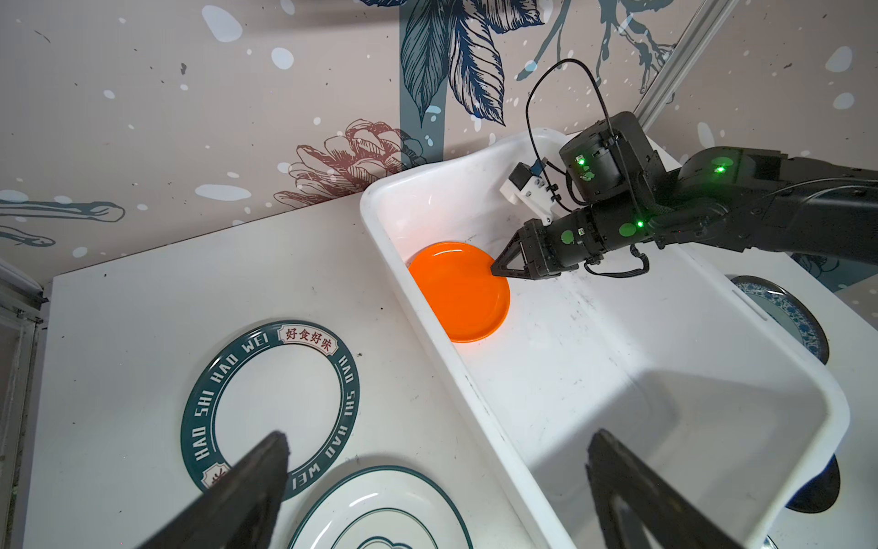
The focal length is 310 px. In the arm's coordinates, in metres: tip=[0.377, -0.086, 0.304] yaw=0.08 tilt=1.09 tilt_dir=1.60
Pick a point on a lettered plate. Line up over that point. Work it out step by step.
Lettered plate: pixel (271, 404)
Spot straight below the gripper: (408, 488)
Gap right in the picture ≈ -0.160 m
Gap up in the picture ≈ 0.076 m
Picture right, in the arm's axes = (cos(yaw), sin(yaw)) = (cos(0.08), sin(0.08)) = (0.997, 0.080)
Picture up, in the arm's axes = (-sin(yaw), cos(yaw)) = (-0.080, 0.997)
Move = gap right × picture right + gap up × picture up = -0.160 × (0.997, 0.080) + 0.076 × (-0.080, 0.997) = (-0.166, 0.063) m
Target = tip + move = (0.377, -0.086) + (-0.166, 0.063) = (0.211, -0.023) m
Distance to move = √((-0.166)² + 0.063²) = 0.178 m
Lined up before the move (within 0.02 m)? 0.178 ≥ 0.02, so no
